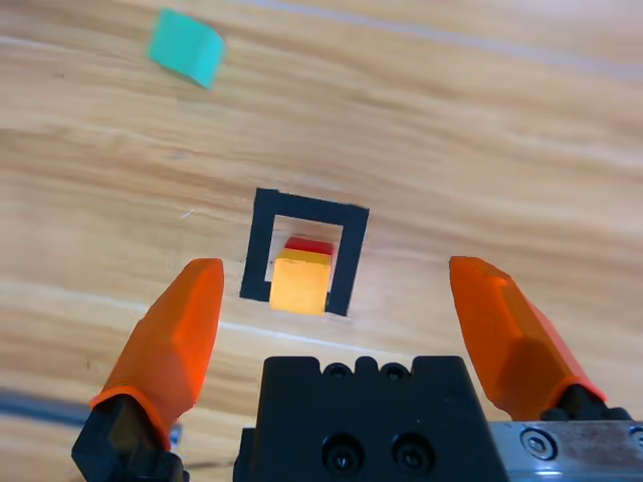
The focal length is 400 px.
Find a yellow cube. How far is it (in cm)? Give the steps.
Pixel: (302, 271)
Edges: (296, 312), (305, 251)
Apparent size = √((305 − 296)² + (312 − 251)²) = 62 px
Physical size ≈ 4.7 cm
Distance = focal length × physical size / apparent size = 400 × 4.7 / 62 = 30.3 cm
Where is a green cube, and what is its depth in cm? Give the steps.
Pixel: (186, 45)
Edges: (155, 31), (219, 63)
Apparent size = √((219 − 155)² + (63 − 31)²) = 72 px
Physical size ≈ 5.3 cm
Distance = focal length × physical size / apparent size = 400 × 5.3 / 72 = 29.4 cm
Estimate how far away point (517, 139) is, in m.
0.34
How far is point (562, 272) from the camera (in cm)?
35.7
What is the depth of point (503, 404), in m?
0.11
